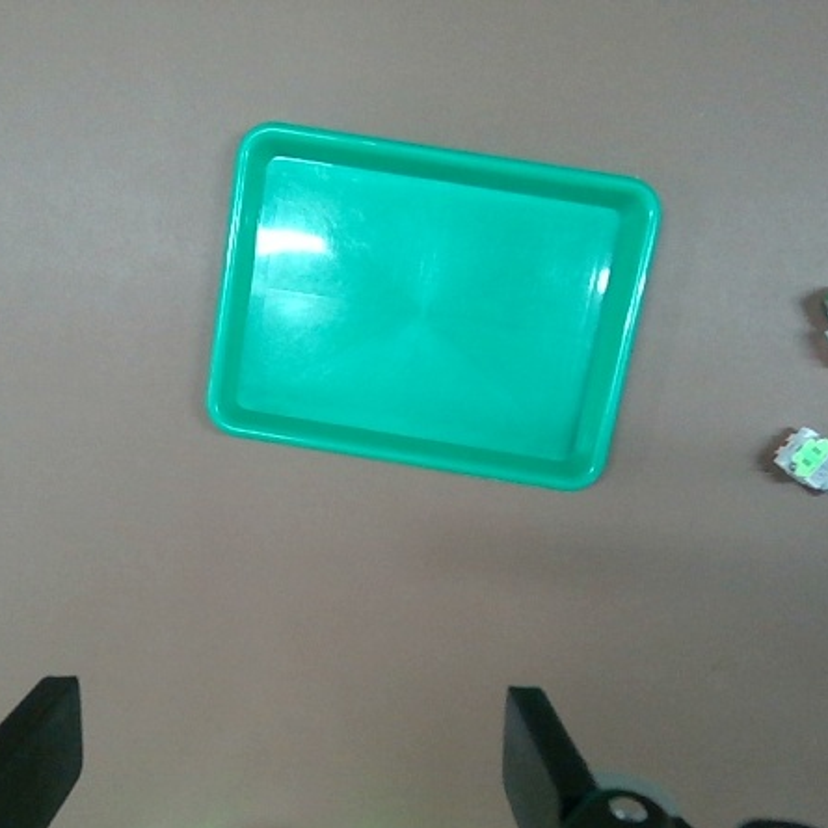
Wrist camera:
- how wide would u say the green tray at (x=436, y=289) is
a. 8.3 cm
b. 33.6 cm
c. 16.7 cm
d. 4.1 cm
- b
- I'd like the distance from the camera to the green tray at (x=436, y=289).
a. 60.2 cm
b. 15.5 cm
c. 7.9 cm
d. 30.6 cm
- a
